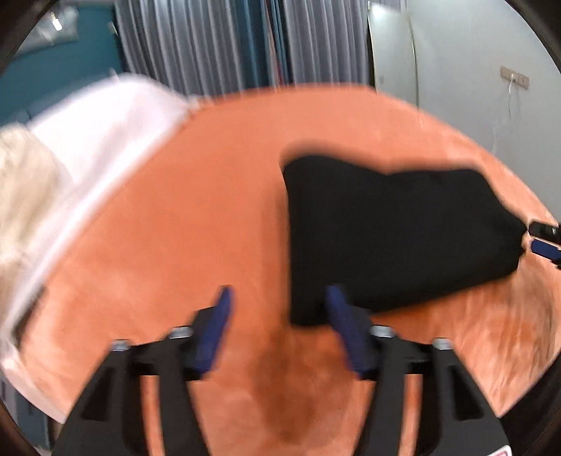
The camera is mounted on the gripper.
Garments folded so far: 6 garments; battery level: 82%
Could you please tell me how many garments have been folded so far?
So far, 6 garments have been folded.

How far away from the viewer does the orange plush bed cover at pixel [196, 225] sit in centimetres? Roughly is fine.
29

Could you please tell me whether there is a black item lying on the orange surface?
Yes, there is.

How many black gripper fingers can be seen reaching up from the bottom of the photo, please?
Two.

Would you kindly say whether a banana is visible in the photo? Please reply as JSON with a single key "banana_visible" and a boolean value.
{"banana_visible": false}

